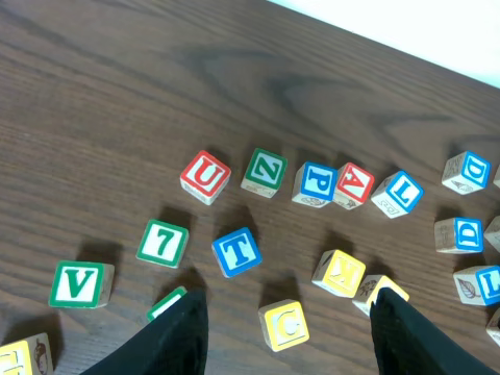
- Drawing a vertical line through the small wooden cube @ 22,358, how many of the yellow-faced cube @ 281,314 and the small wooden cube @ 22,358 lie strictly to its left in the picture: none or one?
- none
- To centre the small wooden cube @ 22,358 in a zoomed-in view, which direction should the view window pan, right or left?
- left
